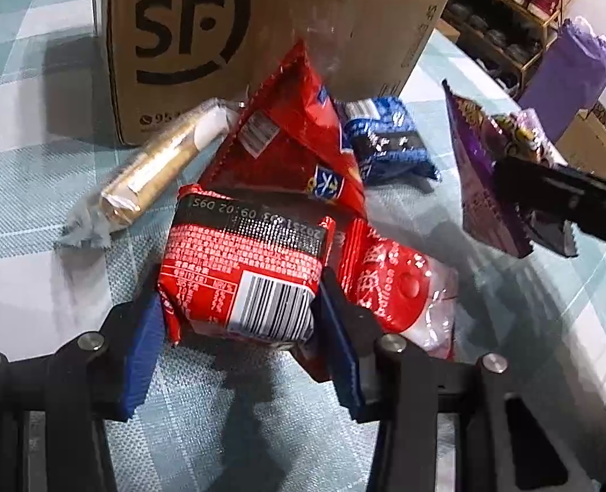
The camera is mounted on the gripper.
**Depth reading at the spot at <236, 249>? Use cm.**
~10.8cm.

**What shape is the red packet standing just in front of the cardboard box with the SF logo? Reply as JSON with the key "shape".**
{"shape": "triangular"}

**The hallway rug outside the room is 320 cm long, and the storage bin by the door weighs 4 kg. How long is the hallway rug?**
The hallway rug is 320 cm long.

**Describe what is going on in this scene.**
A gripper is holding a small wrapped packet over a table covered with a checked cloth. Several other wrapped snacks lie around it, with a cardboard box behind them. Shelves and a purple item can be seen in the background at the upper right.

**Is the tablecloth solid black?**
No, it has a pale blue and white checked pattern.

